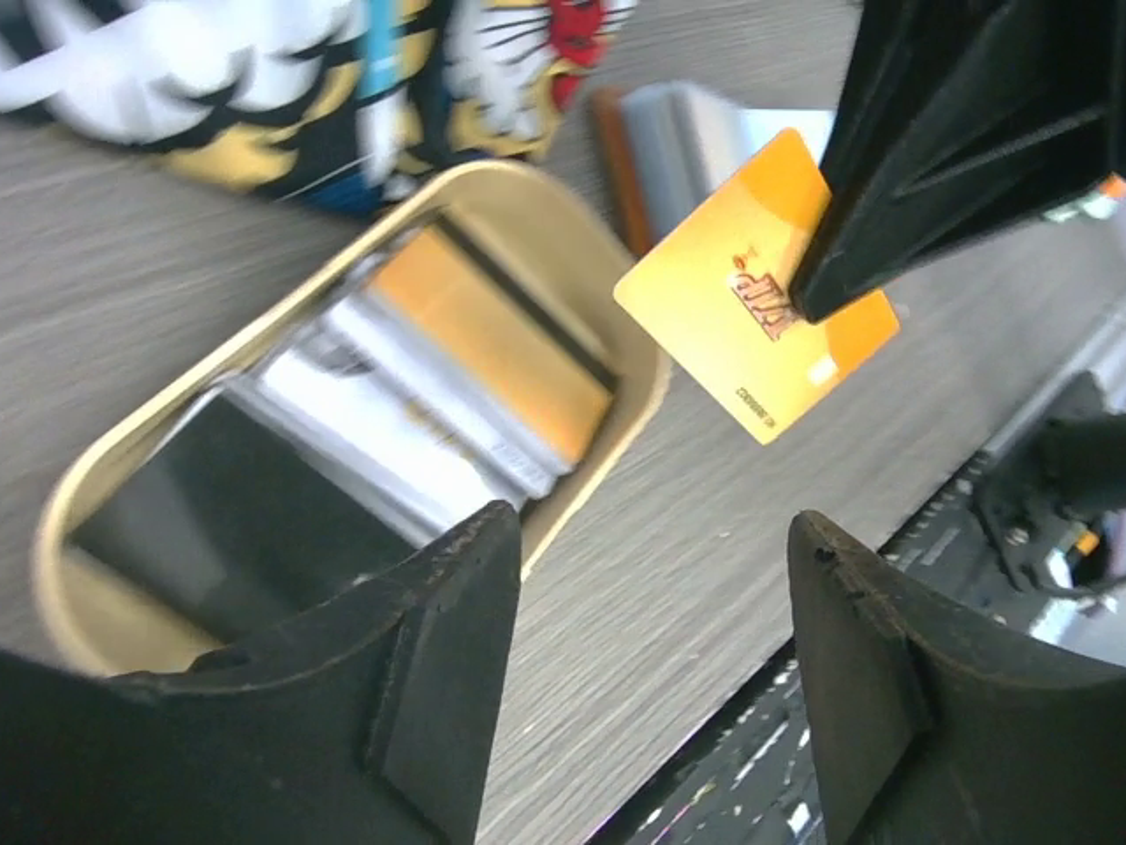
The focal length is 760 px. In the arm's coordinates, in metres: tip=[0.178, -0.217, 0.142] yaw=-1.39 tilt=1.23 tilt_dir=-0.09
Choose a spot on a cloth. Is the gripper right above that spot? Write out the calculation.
Cloth: at (314, 101)
Spot straight below the gripper: (421, 566)
Offset right in the image ≈ -0.057 m
Offset up in the image ≈ 0.127 m
Image right, in the arm's axes = (cos(yaw), sin(yaw)) = (cos(-1.39), sin(-1.39)) = (0.180, -0.984)
Image up, in the arm's axes = (-sin(yaw), cos(yaw)) = (0.984, 0.180)
Move = offset right × image right + offset up × image up = -0.057 × (0.180, -0.984) + 0.127 × (0.984, 0.180) = (0.115, 0.079) m
New position = tip + move = (0.178, -0.217) + (0.115, 0.079) = (0.293, -0.138) m
Distance to move = √(0.115² + 0.079²) = 0.140 m
Lined up (within 0.02 m)? 0.140 ≥ 0.02, so no
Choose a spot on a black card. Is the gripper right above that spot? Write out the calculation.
Black card: at (236, 536)
Spot straight below the gripper: (421, 566)
Offset right in the image ≈ -0.057 m
Offset up in the image ≈ 0.003 m
Image right, in the arm's axes = (cos(yaw), sin(yaw)) = (cos(-1.39), sin(-1.39)) = (0.180, -0.984)
Image up, in the arm's axes = (-sin(yaw), cos(yaw)) = (0.984, 0.180)
Move = offset right × image right + offset up × image up = -0.057 × (0.180, -0.984) + 0.003 × (0.984, 0.180) = (-0.007, 0.057) m
New position = tip + move = (0.178, -0.217) + (-0.007, 0.057) = (0.171, -0.160) m
Distance to move = √((-0.007)² + 0.057²) = 0.057 m
Lined up (within 0.02 m)? 0.057 ≥ 0.02, so no
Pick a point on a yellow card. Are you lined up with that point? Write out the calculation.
Yellow card: at (702, 294)
Spot straight below the gripper: (421, 566)
Offset right in the image ≈ 0.017 m
Offset up in the image ≈ 0.054 m
Image right, in the arm's axes = (cos(yaw), sin(yaw)) = (cos(-1.39), sin(-1.39)) = (0.180, -0.984)
Image up, in the arm's axes = (-sin(yaw), cos(yaw)) = (0.984, 0.180)
Move = offset right × image right + offset up × image up = 0.017 × (0.180, -0.984) + 0.054 × (0.984, 0.180) = (0.056, -0.007) m
New position = tip + move = (0.178, -0.217) + (0.056, -0.007) = (0.234, -0.224) m
Distance to move = √(0.056² + (-0.007)²) = 0.056 m
Lined up (within 0.02 m)? 0.056 ≥ 0.02, so no
